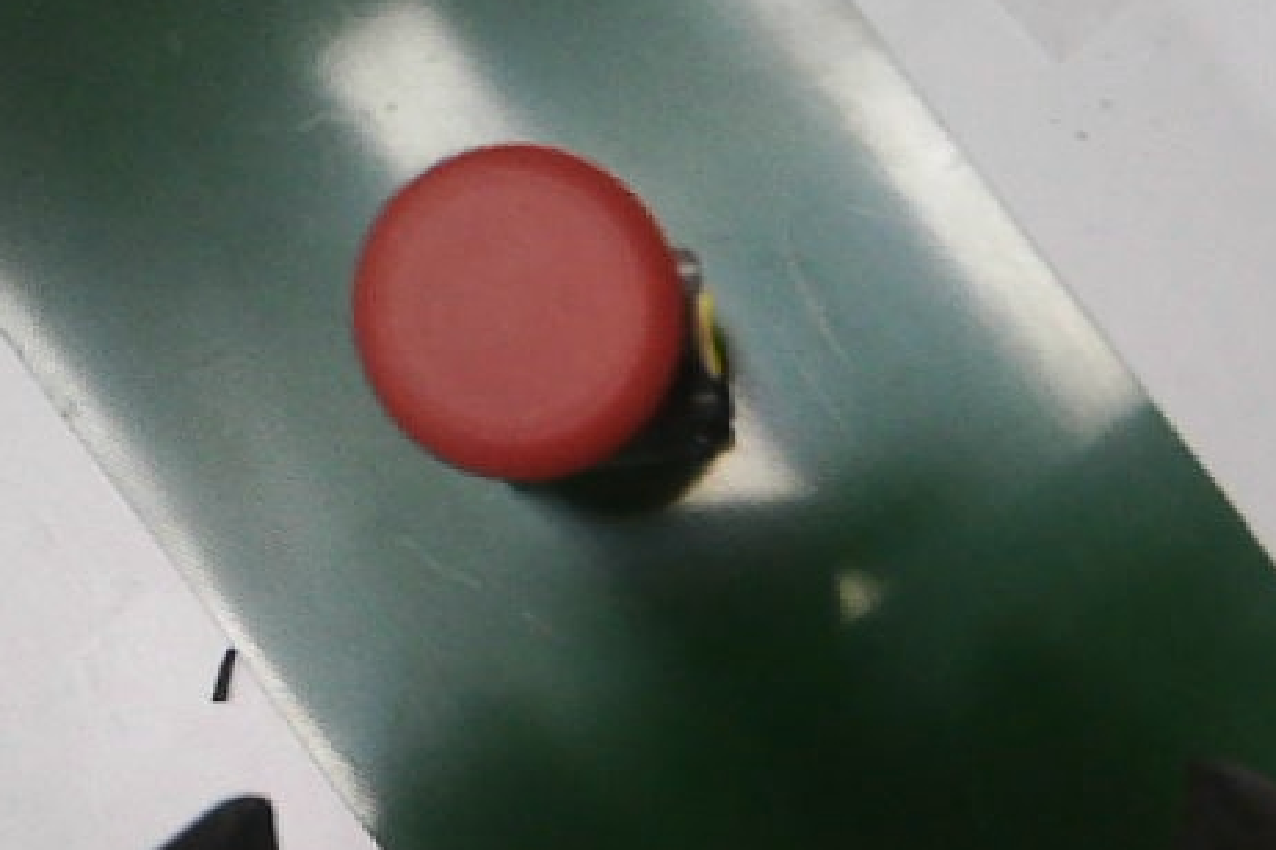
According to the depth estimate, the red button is 12cm from the camera.
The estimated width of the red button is 3cm.
